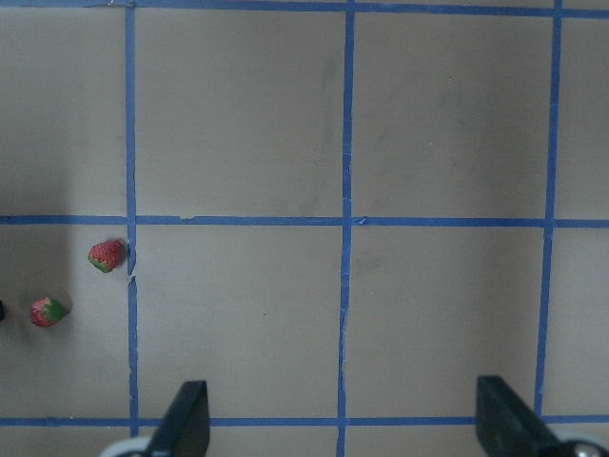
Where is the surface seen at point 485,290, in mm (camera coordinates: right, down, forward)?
(212, 72, 520)

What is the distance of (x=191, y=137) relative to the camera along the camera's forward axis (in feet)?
1.62

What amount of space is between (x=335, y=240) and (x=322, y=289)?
0.06 metres

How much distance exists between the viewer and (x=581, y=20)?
0.50 meters

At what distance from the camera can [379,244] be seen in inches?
20.13

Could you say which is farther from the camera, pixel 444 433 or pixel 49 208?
pixel 444 433

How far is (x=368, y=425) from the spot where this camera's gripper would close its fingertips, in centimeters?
41.1

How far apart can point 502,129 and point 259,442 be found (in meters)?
0.46

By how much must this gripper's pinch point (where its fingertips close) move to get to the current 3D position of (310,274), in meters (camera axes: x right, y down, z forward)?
(-0.007, -0.006, 0.351)

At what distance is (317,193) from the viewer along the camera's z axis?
1.656 feet

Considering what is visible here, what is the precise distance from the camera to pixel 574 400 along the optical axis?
20.98 inches

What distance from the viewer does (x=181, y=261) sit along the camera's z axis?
50.5 centimetres

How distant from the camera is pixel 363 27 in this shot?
492 mm

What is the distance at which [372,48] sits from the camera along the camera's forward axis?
49.4 cm

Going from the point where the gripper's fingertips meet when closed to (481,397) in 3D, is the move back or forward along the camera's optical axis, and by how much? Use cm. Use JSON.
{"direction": "back", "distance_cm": 2.0}

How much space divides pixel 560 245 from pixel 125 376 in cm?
53.2

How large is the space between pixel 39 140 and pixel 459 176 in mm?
474

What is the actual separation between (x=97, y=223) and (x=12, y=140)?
0.425 feet

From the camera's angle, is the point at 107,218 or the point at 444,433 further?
the point at 444,433

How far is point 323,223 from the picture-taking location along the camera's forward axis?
507mm

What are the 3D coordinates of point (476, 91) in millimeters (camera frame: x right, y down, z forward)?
(193, -157, 501)

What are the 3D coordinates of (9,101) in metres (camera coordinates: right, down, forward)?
(-0.328, -0.142, 0.486)

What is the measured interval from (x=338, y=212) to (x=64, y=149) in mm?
315

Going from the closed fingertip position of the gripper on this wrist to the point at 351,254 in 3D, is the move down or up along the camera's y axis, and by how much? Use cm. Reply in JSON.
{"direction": "up", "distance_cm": 2.9}
